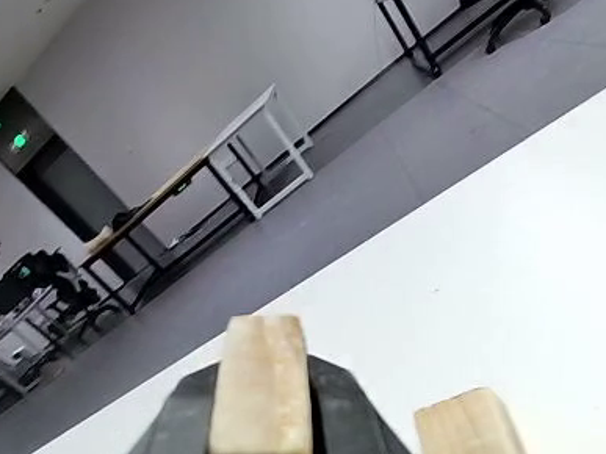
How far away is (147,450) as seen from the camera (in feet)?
0.20

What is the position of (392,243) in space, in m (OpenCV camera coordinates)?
(0.072, 0.014, 0.390)

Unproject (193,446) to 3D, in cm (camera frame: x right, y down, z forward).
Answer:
(-1.5, 3.0, 6.1)

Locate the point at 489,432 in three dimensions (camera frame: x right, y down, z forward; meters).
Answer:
(0.068, 0.074, 0.165)

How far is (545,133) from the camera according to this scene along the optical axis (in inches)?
14.62

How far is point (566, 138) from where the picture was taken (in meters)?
0.35

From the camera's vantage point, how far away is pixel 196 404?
69 millimetres

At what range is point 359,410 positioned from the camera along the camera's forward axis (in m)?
0.07

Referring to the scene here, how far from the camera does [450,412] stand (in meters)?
0.18

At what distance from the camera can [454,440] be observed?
16.9 cm

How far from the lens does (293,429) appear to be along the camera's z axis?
0.06 metres

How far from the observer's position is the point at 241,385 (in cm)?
6.9
